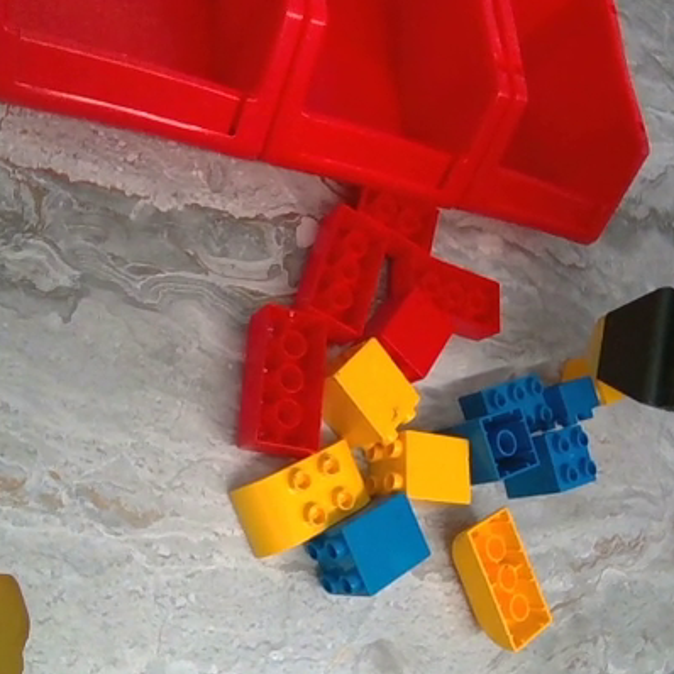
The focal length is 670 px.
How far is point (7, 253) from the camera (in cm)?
26.6
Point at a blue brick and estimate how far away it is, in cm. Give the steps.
Position in the image: (376, 546)
Opposite edges: (321, 579), (417, 522)
Apparent span = √((417 - 321)² + (579 - 522)²) = 112 px
Real span ≈ 5.0 cm
Depth = focal length · real span / apparent span = 670 · 5.0 / 112 = 29.9 cm
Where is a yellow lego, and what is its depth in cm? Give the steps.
Position in the image: (493, 566)
Opposite edges: (476, 525), (525, 644)
Apparent span = √((525 - 476)² + (644 - 525)²) = 129 px
Real span ≈ 6.3 cm
Depth = focal length · real span / apparent span = 670 · 6.3 / 129 = 32.7 cm
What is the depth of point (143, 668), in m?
0.254
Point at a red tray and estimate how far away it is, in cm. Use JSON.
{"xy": [170, 44], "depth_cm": 32.8}
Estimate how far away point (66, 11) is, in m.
0.303
